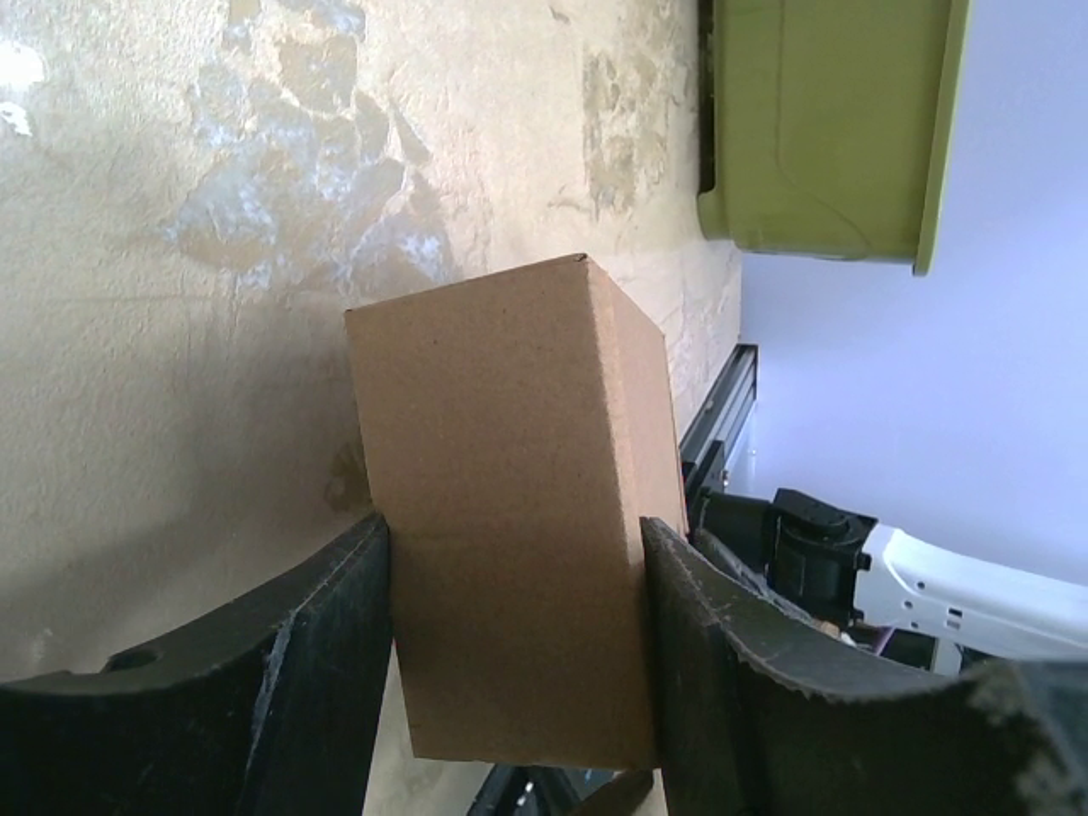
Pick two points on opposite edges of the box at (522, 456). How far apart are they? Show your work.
Real span ≈ 9.3 cm
Edge pixels: (496, 273), (566, 765)
Span in the image = √((566 − 496)² + (765 − 273)²) = 497 px
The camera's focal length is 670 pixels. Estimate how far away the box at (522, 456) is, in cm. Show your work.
Distance from the camera = focal length × real span / span in the image = 670 × 9.3 / 497 = 12.5 cm
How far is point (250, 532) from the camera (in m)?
0.172
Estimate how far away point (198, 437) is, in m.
0.155
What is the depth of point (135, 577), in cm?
14.5
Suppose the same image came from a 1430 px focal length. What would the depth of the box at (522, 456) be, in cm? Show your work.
Distance from the camera = focal length × real span / span in the image = 1430 × 9.3 / 497 = 26.8 cm
